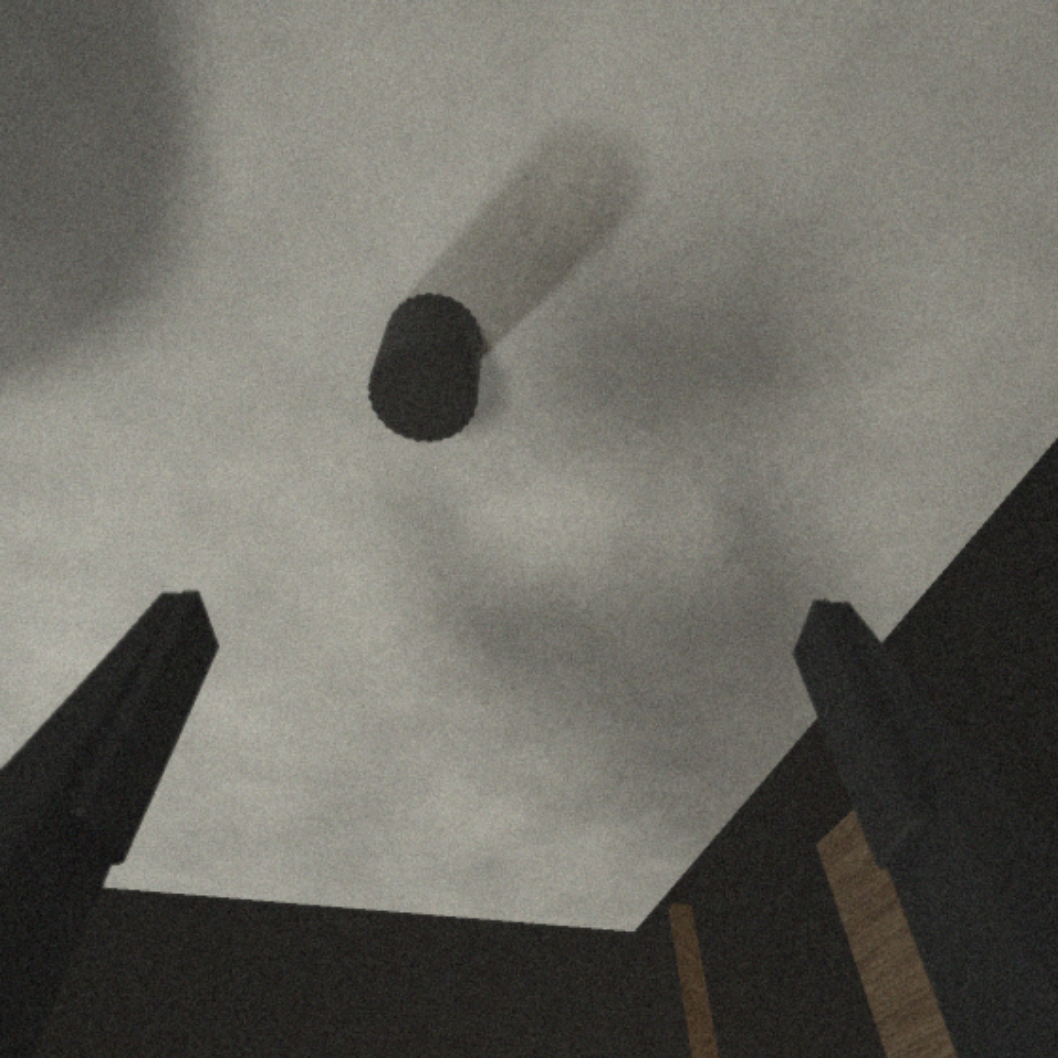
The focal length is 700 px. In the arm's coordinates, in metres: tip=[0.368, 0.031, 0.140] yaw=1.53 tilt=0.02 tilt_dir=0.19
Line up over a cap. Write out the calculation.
Cap: pixel (427, 369)
Spot straight below the gripper: (512, 339)
Error right in the picture: about -0.016 m
Error up in the picture: about 0.005 m, ignoring height (the point only appears below the landing spot because of the viewpoint)
Picture right, in the arm's axes = (cos(yaw), sin(yaw)) = (cos(1.53), sin(1.53)) = (0.041, 0.999)
Picture up, in the arm's axes = (-sin(yaw), cos(yaw)) = (-0.999, 0.041)
Move = error right * picture right + error up * picture up = -0.016 * (0.041, 0.999) + 0.005 * (-0.999, 0.041) = (-0.006, -0.016) m
Goal = tip + move = (0.368, 0.031) + (-0.006, -0.016) = (0.362, 0.015) m
Distance to move = sqrt((-0.006)^2 + (-0.016)^2) = 0.017 m
Already lined up (within 0.02 m)? 0.017 < 0.02, so yes
